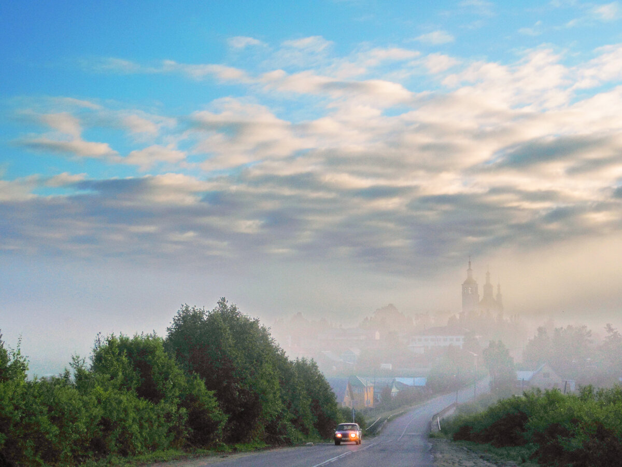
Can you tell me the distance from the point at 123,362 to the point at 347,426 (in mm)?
18898

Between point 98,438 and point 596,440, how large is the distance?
19.6 m

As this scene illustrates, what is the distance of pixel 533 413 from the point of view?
1412 inches

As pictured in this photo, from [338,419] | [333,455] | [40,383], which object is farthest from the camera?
[338,419]

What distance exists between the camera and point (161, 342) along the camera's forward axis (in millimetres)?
34781

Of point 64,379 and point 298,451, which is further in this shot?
point 298,451

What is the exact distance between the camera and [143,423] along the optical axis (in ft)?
91.4

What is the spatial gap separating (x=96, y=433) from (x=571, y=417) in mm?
20641

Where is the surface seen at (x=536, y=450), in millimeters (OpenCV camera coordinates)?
(11262, 10848, 30125)

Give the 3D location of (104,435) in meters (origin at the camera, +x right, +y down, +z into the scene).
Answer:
(-8.38, 8.20, 24.45)

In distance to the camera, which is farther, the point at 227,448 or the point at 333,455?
the point at 227,448

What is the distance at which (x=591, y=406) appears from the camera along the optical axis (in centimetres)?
2594

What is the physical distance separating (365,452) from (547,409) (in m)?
10.0

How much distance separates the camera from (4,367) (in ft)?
72.4

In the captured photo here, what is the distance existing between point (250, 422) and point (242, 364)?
3905mm

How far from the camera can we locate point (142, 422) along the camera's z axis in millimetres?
27891

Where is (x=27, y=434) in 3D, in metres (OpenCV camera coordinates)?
(-9.37, 6.63, 19.92)

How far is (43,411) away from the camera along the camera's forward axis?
20.6m

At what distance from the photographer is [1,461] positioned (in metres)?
19.1

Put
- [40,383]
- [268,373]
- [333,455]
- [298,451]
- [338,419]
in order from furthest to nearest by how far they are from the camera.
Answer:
[338,419] > [268,373] > [298,451] > [333,455] > [40,383]

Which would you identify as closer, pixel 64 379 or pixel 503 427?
pixel 64 379

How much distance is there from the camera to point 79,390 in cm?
2572

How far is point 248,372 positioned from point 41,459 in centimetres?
2133
